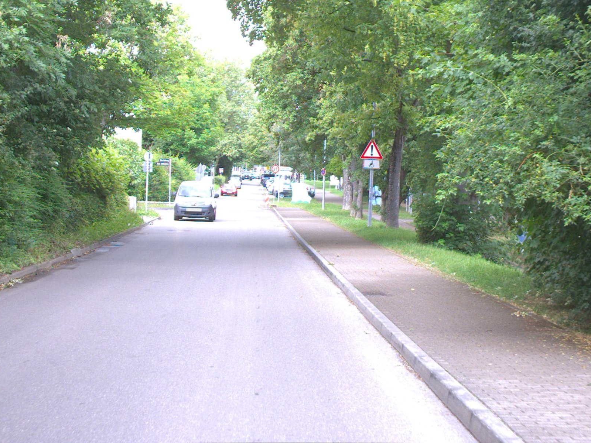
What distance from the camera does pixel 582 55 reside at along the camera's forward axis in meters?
12.0

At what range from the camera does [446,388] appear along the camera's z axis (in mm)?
9989

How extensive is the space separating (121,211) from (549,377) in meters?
33.5

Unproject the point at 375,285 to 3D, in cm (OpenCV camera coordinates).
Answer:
(127, 101, 2027)

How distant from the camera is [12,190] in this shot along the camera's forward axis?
22844 millimetres

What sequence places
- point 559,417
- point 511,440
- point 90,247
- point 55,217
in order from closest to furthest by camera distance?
point 511,440, point 559,417, point 55,217, point 90,247

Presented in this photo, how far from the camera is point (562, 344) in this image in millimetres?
12688

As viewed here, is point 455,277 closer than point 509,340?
No

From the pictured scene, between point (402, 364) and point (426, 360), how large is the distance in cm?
60

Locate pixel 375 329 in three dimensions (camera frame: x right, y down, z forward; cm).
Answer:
(95, 128, 1504)

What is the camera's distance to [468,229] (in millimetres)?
33246

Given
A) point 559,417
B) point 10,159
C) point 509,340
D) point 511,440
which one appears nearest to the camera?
point 511,440

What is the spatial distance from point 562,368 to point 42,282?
1244 centimetres

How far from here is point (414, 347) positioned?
12.4 m

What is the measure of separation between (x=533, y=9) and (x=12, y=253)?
12.6 meters

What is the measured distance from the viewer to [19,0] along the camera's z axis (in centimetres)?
1940

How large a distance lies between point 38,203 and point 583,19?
12.9 m

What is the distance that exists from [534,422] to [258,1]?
27.2 m

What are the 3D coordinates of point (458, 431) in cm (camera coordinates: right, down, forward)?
(111, 142, 862)

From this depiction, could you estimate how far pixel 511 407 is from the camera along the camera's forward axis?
28.8ft

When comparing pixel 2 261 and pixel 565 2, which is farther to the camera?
pixel 2 261

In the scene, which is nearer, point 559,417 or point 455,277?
point 559,417

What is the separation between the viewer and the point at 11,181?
22934mm
